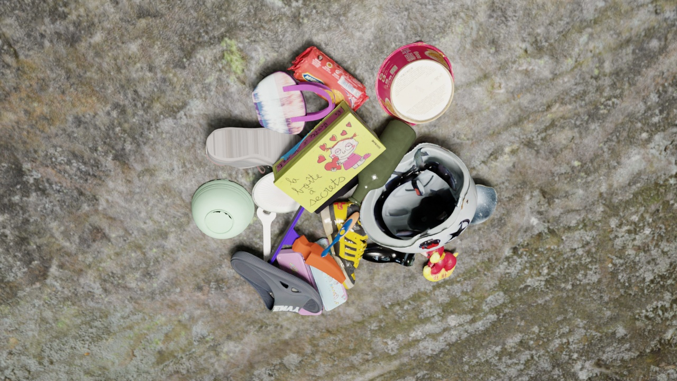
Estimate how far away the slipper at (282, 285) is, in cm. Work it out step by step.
Edges: (230, 262), (322, 308)
True span across the line of sight ≈ 25.7 cm
Span in pixels = √((322 - 230)² + (308 - 262)²) = 103 px
Focal length ≈ 490 px
Distance = focal length × true span / span in pixels = 490 × 25.7 / 103 = 122.3 cm
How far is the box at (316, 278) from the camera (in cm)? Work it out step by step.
Edges: (310, 243), (334, 307)
True span across the line of sight ≈ 18.1 cm
Span in pixels = √((334 - 310)² + (307 - 243)²) = 68 px
Distance = focal length × true span / span in pixels = 490 × 18.1 / 68 = 130.4 cm
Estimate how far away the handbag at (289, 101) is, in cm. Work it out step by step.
Edges: (253, 102), (334, 102)
True span across the line of sight ≈ 16.9 cm
Span in pixels = 334 - 253 = 81 px
Distance = focal length × true span / span in pixels = 490 × 16.9 / 81 = 102.2 cm
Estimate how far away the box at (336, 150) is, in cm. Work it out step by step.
Edges: (288, 195), (366, 124)
True span across the line of sight ≈ 22.4 cm
Span in pixels = √((366 - 288)² + (195 - 124)²) = 105 px
Distance = focal length × true span / span in pixels = 490 × 22.4 / 105 = 104.5 cm
